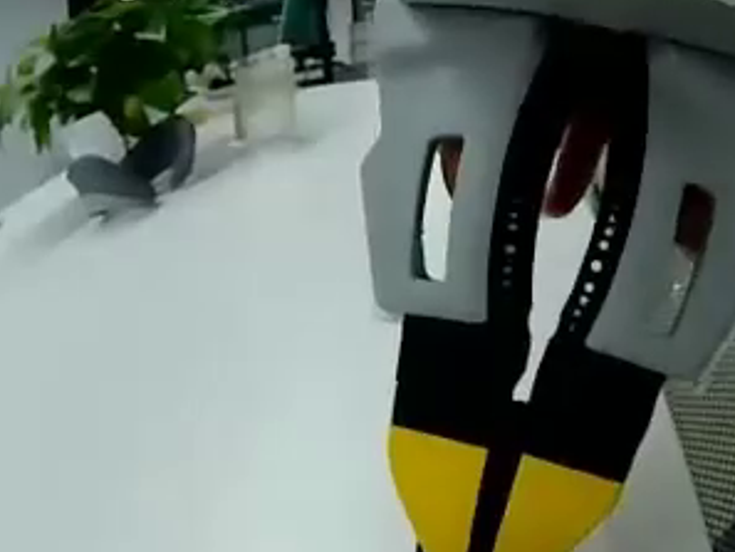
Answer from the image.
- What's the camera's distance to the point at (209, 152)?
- ~30.4 inches
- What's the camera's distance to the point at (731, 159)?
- ~3.1 inches
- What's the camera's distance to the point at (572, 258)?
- ~12.6 inches
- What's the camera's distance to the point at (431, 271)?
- ~12.9 inches
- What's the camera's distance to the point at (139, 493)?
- ~7.8 inches
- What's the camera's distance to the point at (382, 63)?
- ~4.1 inches
